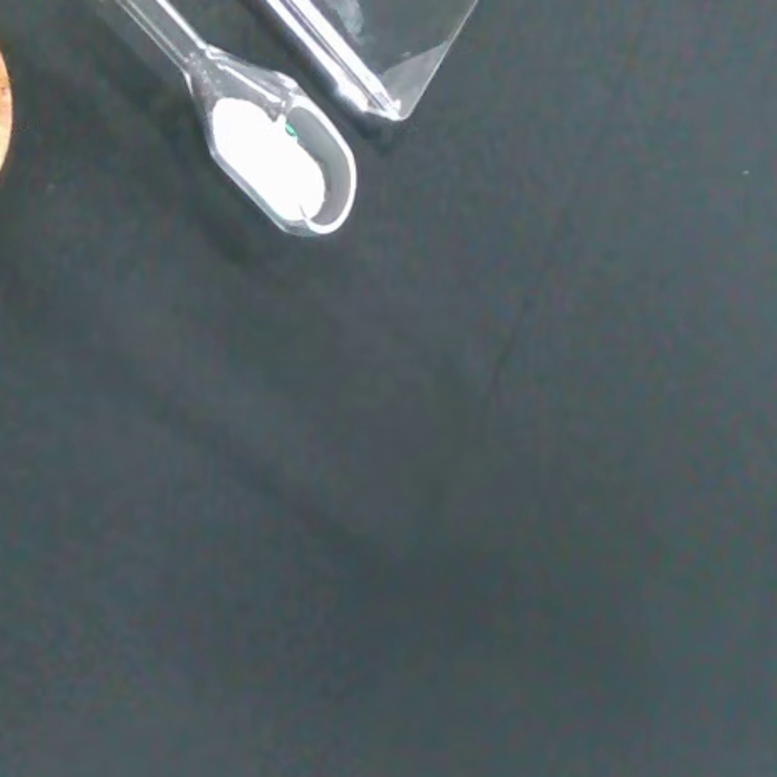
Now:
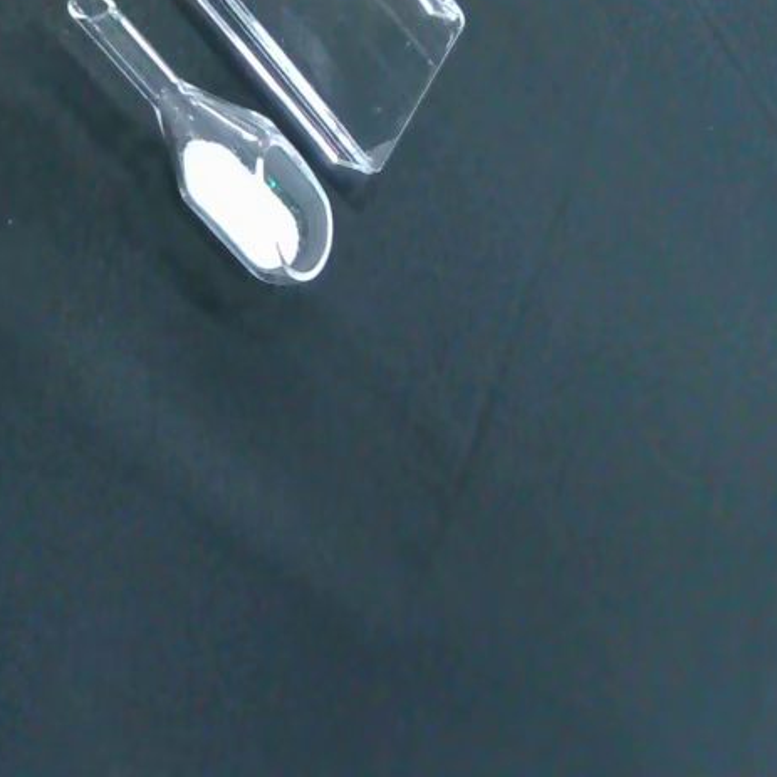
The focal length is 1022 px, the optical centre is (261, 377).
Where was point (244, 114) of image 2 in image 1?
[269, 76]
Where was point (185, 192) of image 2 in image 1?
[214, 150]
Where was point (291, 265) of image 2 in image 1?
[313, 219]
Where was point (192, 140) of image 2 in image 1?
[221, 99]
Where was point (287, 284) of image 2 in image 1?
[311, 235]
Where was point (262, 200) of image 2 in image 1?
[289, 154]
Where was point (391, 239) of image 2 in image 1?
[418, 183]
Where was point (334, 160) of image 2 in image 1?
[363, 107]
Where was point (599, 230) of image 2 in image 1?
[635, 163]
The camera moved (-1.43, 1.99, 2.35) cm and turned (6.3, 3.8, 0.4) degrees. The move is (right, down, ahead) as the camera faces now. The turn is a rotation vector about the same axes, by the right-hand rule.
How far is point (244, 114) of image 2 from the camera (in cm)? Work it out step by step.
In image 1: (269, 76)
Lens distortion: small
Without the rotation = (269, 76) rotated by (-6.3, -3.8, -0.4) degrees = (200, 195)
Parallax in y = 195 - 114 = 81 px
Pixels from centre = 195 - 377 = -182 px
Depth = (focal length * move down - pixels from centre * move ahead) / parallax = (1022 * 1.99 - (-182) * 2.35) / 81 = (2033.78 - (-427.7)) / 81 = 2461.48 / 81 = 30.4 cm
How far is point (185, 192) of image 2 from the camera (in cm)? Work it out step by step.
In image 1: (214, 150)
Lens distortion: small
Without the rotation = (214, 150) rotated by (-6.3, -3.8, -0.4) degrees = (146, 265)
Parallax in y = 265 - 192 = 73 px
Pixels from centre = 265 - 377 = -112 px
Depth = (focal length * move down - pixels from centre * move ahead) / parallax = (1022 * 1.99 - (-112) * 2.35) / 73 = (2033.78 - (-263.2)) / 73 = 2296.98 / 73 = 31.5 cm
